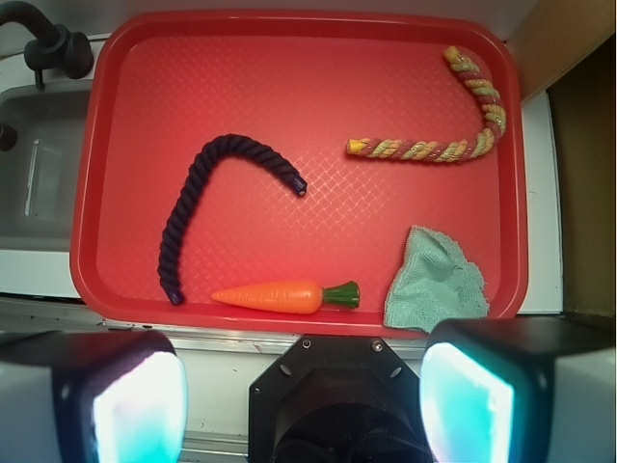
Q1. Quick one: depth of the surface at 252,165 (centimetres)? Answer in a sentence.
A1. The camera sees the surface at 252,165 at a depth of 29.9 centimeters.

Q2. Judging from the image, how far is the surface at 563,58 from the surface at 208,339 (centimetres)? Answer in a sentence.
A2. The surface at 563,58 and the surface at 208,339 are 38.9 centimeters apart.

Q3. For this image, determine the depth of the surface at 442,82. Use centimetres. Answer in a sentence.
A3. From the lens, the surface at 442,82 is about 30.2 centimeters away.

